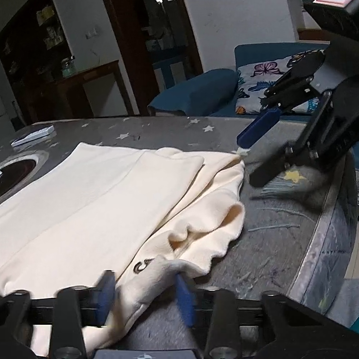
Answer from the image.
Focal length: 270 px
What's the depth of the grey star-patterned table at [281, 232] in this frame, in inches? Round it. about 8in
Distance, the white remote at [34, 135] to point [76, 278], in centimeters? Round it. about 69cm
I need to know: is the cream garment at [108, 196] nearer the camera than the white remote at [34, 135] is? yes
